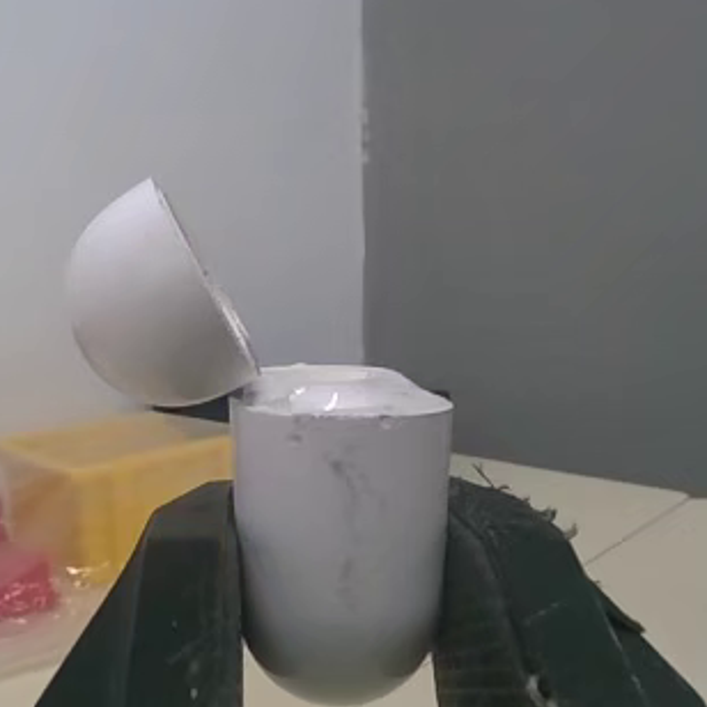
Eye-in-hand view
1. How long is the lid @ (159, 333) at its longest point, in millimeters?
About 19 millimeters
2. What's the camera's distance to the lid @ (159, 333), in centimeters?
About 8.2 centimeters
